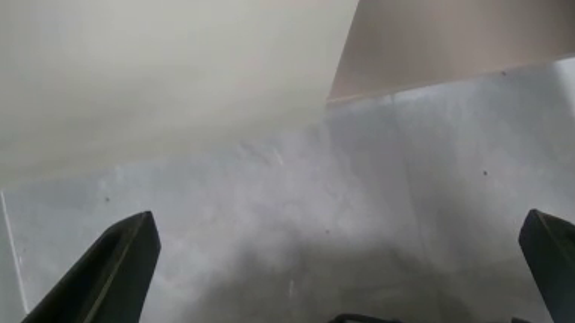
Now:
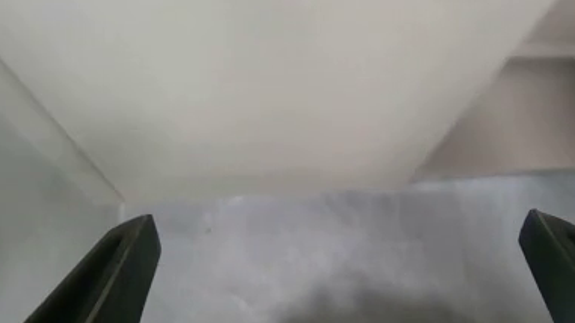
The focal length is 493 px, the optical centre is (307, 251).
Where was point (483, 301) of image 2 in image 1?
[436, 235]
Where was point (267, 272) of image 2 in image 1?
[183, 238]
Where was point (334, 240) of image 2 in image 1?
[255, 189]
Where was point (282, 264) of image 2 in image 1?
[199, 226]
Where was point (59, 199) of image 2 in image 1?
out of view
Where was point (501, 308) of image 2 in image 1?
[458, 241]
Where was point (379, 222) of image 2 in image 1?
[306, 160]
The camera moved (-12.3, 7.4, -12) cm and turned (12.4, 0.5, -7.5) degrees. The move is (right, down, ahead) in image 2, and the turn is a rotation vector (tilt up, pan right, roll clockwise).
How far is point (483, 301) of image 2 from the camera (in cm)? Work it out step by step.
Match in image 1: (436, 235)
Lens distortion: small
Corrected for the turn = (436, 235) rotated by (-12.4, -0.5, 7.5) degrees = (428, 360)
Disparity in y = 360 - 301 = 59 px
Pixels from centre = 360 - 251 = 109 px
Depth = (focal length · move down - pixels from centre · move ahead) / disparity = (493 · 7.4 - 109 · (-12)) / 59 = (3648.2 - (-1308)) / 59 = 4956.2 / 59 = 84.0 cm
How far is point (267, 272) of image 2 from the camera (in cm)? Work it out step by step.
Match in image 1: (183, 238)
Lens distortion: small
Corrected for the turn = (183, 238) rotated by (-12.4, -0.5, 7.5) degrees = (172, 329)
Disparity in x = 172 - 267 = -95 px
Pixels from centre = 172 - 307 = -135 px
Depth = (focal length · move right - pixels from centre · move ahead) / disparity = (493 · (-12.3) - (-135) · (-12)) / (-95) = (-6063.9 - 1620) / (-95) = -7683.9 / (-95) = 80.9 cm
